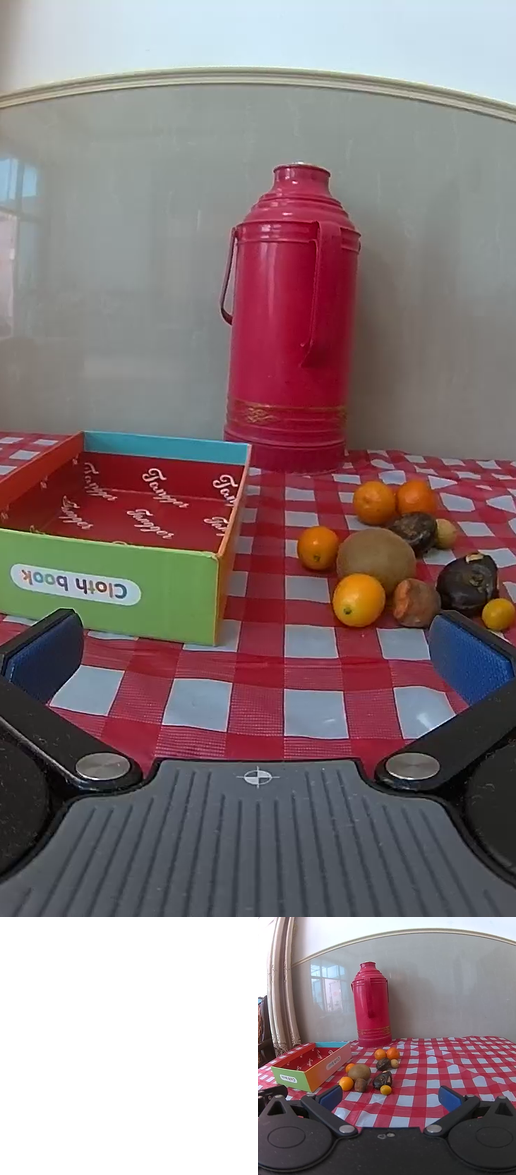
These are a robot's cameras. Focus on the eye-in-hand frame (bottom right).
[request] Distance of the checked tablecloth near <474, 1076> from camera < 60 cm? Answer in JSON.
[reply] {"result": true}
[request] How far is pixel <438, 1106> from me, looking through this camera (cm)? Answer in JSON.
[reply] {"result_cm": 22.0}
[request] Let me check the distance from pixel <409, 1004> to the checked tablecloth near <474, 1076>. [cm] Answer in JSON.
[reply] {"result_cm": 42.8}
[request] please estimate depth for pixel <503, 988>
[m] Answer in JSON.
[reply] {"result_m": 0.485}
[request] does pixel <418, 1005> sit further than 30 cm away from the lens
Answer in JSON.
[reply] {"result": true}
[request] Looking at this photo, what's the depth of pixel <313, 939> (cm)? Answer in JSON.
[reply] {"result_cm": 61.8}
